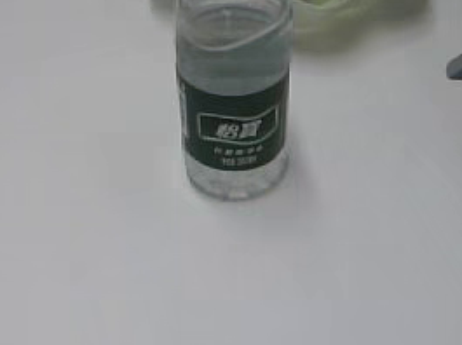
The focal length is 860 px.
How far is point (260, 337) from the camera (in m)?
0.419
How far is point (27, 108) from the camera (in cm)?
54.5
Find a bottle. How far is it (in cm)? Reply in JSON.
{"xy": [234, 65], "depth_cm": 41.3}
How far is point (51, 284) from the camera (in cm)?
44.9
